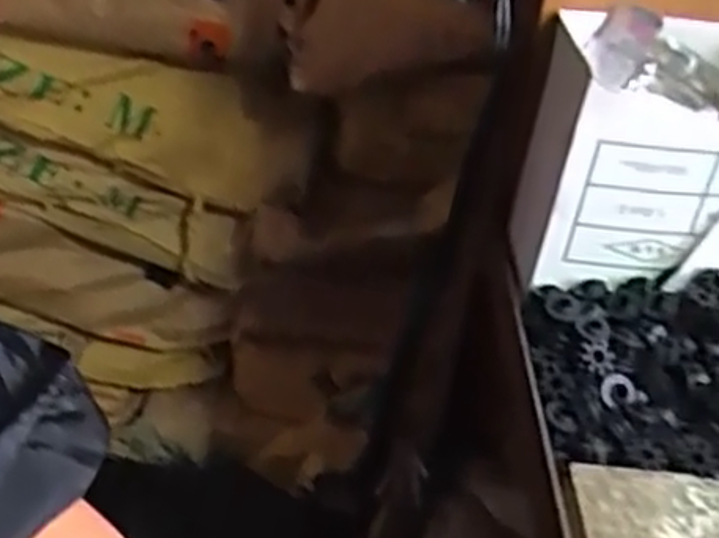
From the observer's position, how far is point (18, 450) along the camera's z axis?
0.30m

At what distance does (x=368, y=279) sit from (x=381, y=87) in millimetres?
282

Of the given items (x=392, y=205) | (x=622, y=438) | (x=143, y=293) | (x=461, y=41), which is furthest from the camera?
(x=143, y=293)

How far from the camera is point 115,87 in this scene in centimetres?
108.1

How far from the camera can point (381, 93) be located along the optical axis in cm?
105.3

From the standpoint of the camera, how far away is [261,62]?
1033mm

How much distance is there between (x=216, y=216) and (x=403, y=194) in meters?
0.23

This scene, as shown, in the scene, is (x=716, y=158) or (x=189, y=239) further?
(x=189, y=239)

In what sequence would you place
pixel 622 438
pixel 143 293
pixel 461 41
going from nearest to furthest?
1. pixel 622 438
2. pixel 461 41
3. pixel 143 293

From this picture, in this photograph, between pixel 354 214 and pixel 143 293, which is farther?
pixel 143 293

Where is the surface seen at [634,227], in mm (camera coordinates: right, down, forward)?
(158, -25, 572)

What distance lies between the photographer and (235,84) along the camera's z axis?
106.7 centimetres

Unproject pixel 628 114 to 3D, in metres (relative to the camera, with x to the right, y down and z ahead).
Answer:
(0.143, -0.083, 0.527)

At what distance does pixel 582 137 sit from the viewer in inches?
20.82

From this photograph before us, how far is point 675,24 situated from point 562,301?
17.4 cm

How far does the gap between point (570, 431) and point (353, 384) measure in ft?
2.89

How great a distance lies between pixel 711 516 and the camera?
464 mm

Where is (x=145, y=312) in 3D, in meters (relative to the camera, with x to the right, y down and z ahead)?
(-0.299, 0.061, 1.349)

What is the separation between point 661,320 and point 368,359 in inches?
31.67

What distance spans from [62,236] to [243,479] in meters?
0.43

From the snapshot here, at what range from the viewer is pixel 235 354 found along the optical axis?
1.37 meters

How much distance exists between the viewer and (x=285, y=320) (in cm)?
131.9

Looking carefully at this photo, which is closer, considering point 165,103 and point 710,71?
point 710,71
